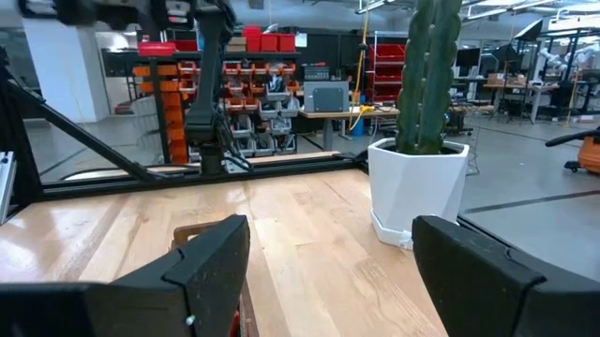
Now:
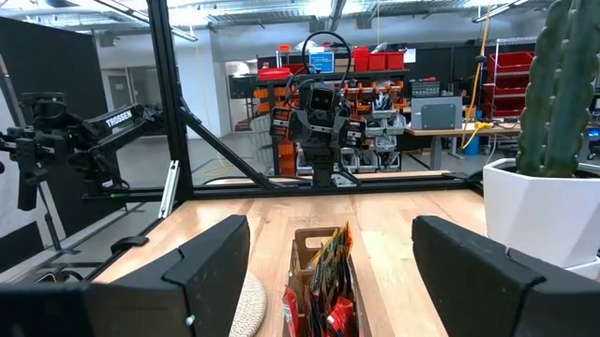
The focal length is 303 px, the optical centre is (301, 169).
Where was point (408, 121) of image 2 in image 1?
[301, 104]
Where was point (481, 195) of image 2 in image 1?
[367, 173]
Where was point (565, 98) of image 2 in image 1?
[433, 81]
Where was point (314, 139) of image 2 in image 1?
[201, 123]
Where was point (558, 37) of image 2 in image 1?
[426, 23]
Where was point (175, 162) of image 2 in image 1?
[8, 154]
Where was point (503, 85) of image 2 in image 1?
[381, 73]
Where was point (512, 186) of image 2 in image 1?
[392, 164]
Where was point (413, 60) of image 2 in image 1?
[305, 44]
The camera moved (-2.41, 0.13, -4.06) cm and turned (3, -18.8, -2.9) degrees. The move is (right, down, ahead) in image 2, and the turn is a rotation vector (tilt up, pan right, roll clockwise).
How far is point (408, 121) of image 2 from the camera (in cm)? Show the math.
Same point in image 1: (301, 104)
Lens distortion: small
With the camera's turn undone = (301, 104) rotated by (-3, 18.8, 2.9) degrees = (407, 120)
Parallax in x = 407 - 408 = -1 px, too small to triangulate
Depth by eye ≈ 235.6 cm
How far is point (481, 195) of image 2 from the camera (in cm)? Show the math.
Same point in image 1: (367, 173)
Lens distortion: small
With the camera's turn undone = (367, 173) rotated by (-3, 18.8, 2.9) degrees = (483, 197)
Parallax in x = 483 - 481 = 2 px, too small to triangulate
Depth by eye ≈ 70.0 cm
